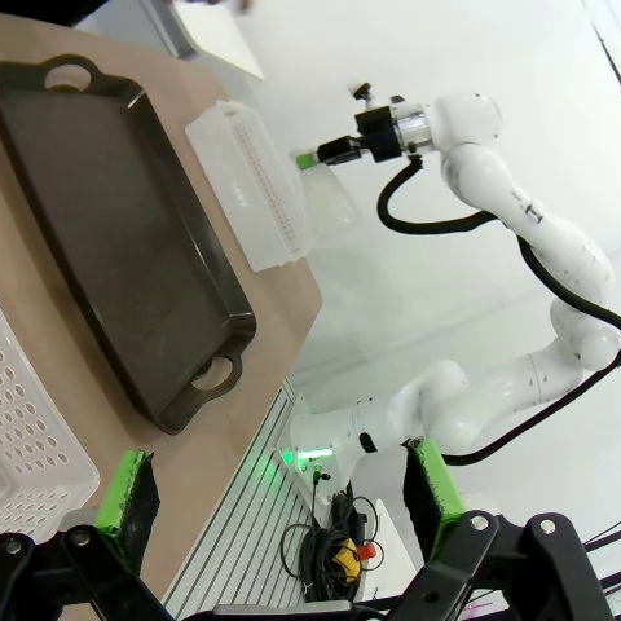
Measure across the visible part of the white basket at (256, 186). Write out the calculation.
Physical span ≈ 28.5 cm
Edges: (217, 102), (293, 260)
Span in pixels = √((293 − 217)² + (260 − 102)²) = 175 px
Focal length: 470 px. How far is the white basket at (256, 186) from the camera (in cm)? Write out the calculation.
Depth = focal length × physical span / span in pixels = 470 × 28.5 / 175 = 76.5 cm
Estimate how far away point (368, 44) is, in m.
1.35
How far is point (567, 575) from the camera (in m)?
0.07
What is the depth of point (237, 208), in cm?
74.6
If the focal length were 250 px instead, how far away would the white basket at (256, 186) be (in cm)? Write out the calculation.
Depth = focal length × physical span / span in pixels = 250 × 28.5 / 175 = 40.7 cm
